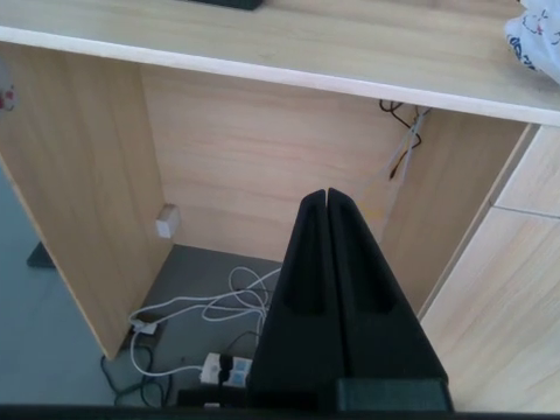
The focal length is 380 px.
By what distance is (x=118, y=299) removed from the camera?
42.78 inches

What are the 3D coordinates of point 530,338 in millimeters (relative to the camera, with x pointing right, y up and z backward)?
(465, -240, -694)

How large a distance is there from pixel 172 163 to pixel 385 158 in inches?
24.35

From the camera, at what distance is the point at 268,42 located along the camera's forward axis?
1.598 feet

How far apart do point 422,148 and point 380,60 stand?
452mm

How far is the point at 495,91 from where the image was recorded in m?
0.436

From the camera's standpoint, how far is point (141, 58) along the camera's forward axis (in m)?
0.453

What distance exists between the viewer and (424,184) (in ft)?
2.725

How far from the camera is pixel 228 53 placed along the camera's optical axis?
453 mm

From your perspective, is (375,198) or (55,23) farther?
(375,198)

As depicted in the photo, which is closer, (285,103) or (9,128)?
(9,128)

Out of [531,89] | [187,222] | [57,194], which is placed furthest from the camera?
[187,222]

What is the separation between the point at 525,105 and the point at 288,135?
2.224 ft

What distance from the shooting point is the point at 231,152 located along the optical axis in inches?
43.64

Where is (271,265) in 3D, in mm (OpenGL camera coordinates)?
(-31, -197, -1365)

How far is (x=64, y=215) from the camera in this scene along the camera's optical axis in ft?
2.640

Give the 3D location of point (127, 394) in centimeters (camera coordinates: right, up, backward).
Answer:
(-41.3, -50.3, -106.2)

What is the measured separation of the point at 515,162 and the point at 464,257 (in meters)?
0.175

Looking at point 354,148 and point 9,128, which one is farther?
point 354,148

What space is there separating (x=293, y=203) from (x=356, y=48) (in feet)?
2.391

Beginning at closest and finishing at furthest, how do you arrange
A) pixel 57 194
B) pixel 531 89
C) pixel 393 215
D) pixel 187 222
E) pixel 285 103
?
pixel 531 89, pixel 57 194, pixel 285 103, pixel 393 215, pixel 187 222

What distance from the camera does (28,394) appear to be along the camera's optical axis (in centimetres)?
106.8

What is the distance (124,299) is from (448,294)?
882 millimetres
